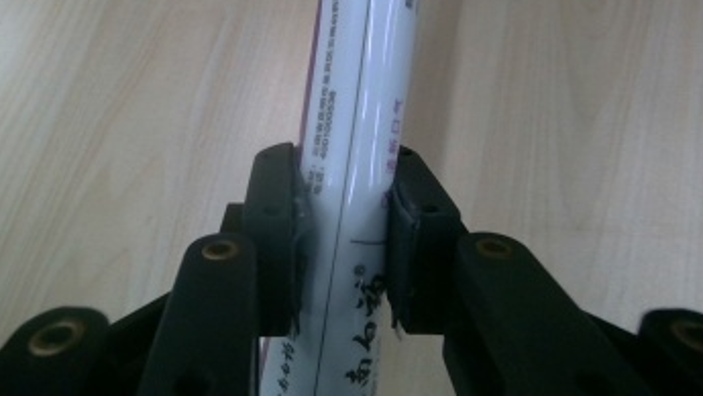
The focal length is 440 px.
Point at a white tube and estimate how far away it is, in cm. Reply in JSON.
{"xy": [322, 360], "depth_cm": 8.5}
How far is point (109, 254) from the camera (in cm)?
18.0
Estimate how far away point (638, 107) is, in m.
0.177
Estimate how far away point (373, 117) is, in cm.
8.1
